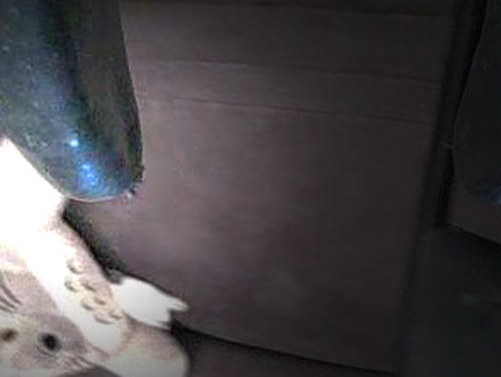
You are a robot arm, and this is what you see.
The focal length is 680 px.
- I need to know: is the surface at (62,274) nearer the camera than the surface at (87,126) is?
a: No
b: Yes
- a
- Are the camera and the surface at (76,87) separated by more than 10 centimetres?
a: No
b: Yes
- a
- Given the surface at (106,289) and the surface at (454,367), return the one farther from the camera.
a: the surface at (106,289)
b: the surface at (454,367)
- a
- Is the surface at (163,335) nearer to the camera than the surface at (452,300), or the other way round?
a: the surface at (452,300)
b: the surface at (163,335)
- a
